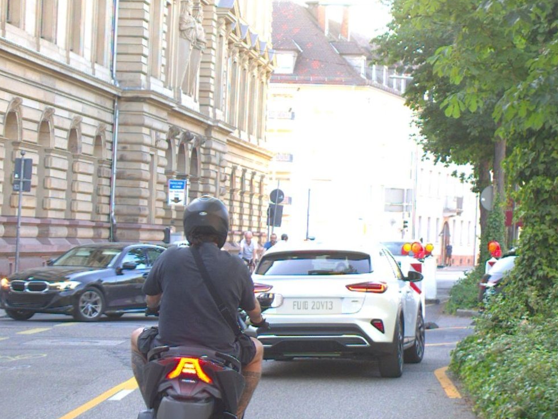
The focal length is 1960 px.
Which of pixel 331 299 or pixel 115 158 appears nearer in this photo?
pixel 331 299

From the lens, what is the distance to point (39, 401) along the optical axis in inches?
713

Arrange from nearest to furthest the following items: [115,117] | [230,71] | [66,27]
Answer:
[66,27], [115,117], [230,71]

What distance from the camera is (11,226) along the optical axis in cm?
4527

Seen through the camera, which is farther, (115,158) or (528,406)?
(115,158)

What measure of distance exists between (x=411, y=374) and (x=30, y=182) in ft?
92.3

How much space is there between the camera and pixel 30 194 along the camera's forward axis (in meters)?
47.6

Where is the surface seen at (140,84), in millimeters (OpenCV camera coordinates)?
(-4140, -3712, 58492)

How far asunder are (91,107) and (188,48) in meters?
13.2

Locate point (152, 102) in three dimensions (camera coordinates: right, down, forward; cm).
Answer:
(-382, -320, 5912)

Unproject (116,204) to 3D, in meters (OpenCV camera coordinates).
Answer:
(-4.80, -0.15, 57.90)

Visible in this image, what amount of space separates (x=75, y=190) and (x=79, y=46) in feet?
12.5

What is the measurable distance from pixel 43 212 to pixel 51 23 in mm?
4780

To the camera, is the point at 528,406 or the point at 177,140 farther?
the point at 177,140

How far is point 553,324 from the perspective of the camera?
775 inches

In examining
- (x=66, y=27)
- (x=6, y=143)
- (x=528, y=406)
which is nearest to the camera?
(x=528, y=406)

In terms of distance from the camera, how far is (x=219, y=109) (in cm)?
7287

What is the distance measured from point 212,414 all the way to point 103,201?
45581 millimetres

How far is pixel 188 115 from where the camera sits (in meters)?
65.2

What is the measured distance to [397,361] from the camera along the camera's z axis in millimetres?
20714

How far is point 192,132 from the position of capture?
65149mm

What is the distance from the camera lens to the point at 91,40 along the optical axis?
54485mm

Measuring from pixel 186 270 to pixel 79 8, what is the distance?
138ft
